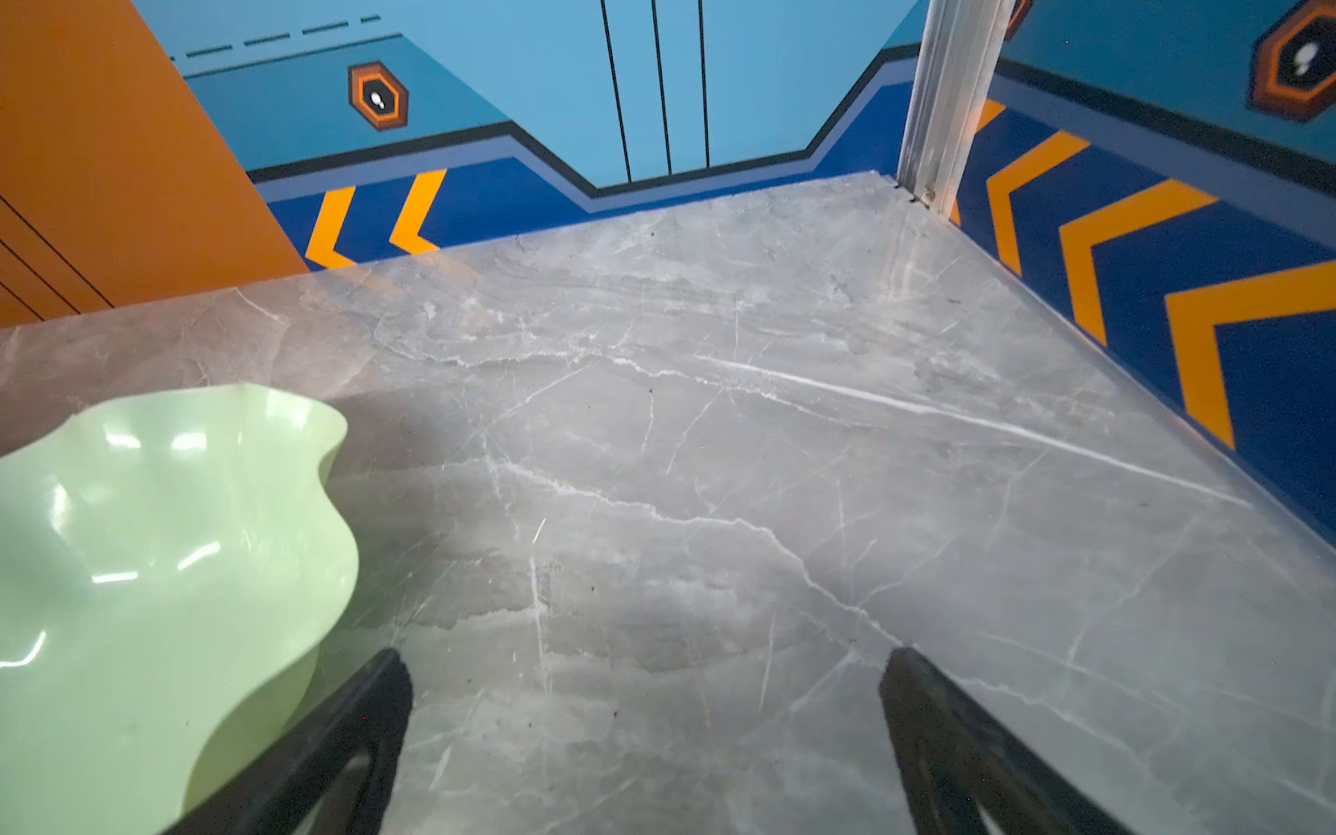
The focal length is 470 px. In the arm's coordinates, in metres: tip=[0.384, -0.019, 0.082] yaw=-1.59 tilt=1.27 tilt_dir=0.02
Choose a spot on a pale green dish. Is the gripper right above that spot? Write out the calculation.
Pale green dish: pixel (178, 549)
Where the gripper would land: (679, 760)
Offset right in the picture ≈ -0.220 m
Offset up in the picture ≈ 0.079 m
Picture right, in the arm's axes = (cos(yaw), sin(yaw)) = (cos(-1.59), sin(-1.59)) = (-0.019, -1.000)
Picture up, in the arm's axes = (-sin(yaw), cos(yaw)) = (1.000, -0.019)
Move = offset right × picture right + offset up × picture up = -0.220 × (-0.019, -1.000) + 0.079 × (1.000, -0.019) = (0.083, 0.218) m
Target = tip + move = (0.384, -0.019) + (0.083, 0.218) = (0.467, 0.199) m
Length of the move = √(0.083² + 0.218²) = 0.233 m
Lined up (within 0.02 m)? 0.233 ≥ 0.02, so no
